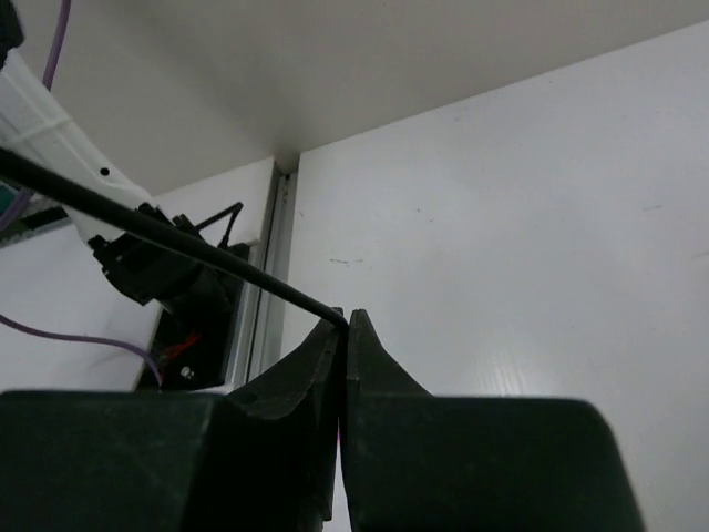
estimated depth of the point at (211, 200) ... 658 millimetres
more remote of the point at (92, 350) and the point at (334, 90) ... The point at (334, 90)
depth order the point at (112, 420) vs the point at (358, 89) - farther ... The point at (358, 89)
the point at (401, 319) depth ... 405 millimetres
